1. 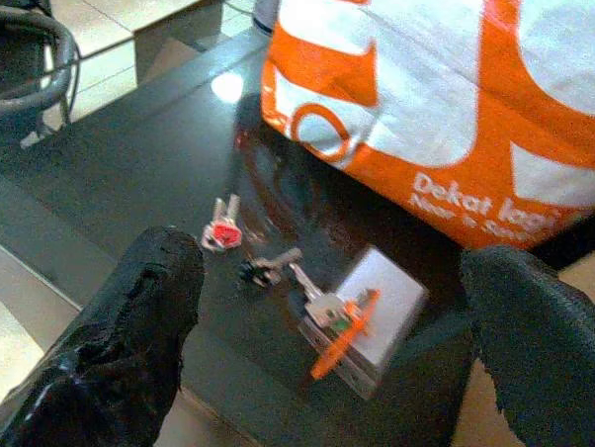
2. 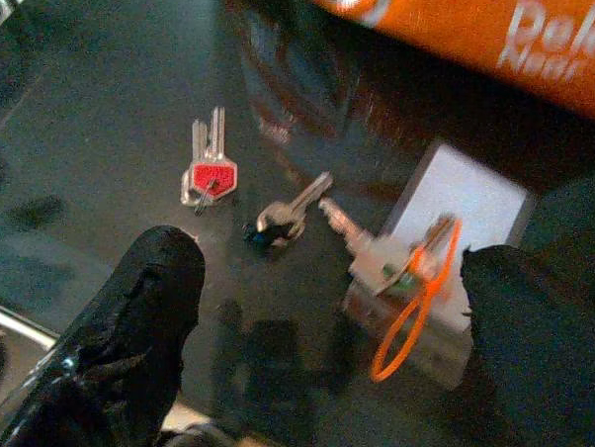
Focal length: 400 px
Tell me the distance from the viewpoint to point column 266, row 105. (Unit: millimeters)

around 203 mm

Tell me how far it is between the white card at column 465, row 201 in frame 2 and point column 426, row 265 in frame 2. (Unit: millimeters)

around 39 mm

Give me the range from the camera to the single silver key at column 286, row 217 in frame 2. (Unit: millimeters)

around 184 mm

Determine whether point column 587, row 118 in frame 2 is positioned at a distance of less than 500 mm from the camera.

yes

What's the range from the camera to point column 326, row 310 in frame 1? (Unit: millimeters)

around 271 mm

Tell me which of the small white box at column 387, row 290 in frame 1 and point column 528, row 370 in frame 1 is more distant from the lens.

the small white box at column 387, row 290 in frame 1

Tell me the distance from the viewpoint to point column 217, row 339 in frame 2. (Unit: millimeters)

around 171 mm

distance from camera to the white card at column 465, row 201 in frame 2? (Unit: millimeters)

around 192 mm

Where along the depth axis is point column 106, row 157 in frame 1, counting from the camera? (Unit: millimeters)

around 302 mm

